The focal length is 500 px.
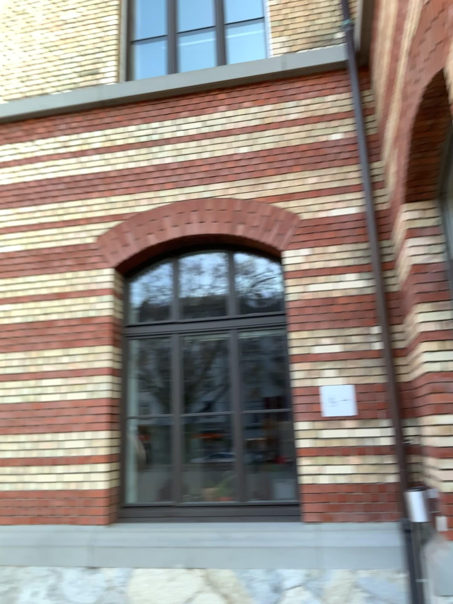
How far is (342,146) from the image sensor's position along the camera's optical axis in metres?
4.77

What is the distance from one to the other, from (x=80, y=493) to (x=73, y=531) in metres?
0.32

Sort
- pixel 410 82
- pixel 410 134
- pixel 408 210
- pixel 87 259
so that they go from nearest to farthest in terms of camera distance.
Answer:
pixel 410 82 → pixel 410 134 → pixel 408 210 → pixel 87 259

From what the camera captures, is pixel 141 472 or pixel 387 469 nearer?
pixel 387 469

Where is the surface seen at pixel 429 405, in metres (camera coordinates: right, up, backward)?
(1.38, -0.74, -3.40)

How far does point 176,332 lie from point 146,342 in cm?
32

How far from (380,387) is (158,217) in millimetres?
2606

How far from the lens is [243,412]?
468 centimetres

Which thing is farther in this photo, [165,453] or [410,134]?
[165,453]

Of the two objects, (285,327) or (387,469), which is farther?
(285,327)

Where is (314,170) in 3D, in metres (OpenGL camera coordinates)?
(0.84, 1.20, -4.81)

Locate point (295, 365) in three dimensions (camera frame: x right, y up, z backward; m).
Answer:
(0.61, -0.62, -4.44)

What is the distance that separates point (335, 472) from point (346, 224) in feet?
7.08

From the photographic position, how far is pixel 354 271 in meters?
4.49

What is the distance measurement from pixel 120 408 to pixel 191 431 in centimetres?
69

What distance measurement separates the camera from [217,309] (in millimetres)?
4988

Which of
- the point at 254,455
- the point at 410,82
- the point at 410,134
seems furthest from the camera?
the point at 254,455

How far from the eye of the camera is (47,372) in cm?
474

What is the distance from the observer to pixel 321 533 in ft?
12.9

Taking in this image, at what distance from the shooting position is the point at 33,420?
463cm

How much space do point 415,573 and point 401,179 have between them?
9.09 feet

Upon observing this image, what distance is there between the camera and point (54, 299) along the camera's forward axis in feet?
16.1

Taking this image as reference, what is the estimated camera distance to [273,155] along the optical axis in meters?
4.97
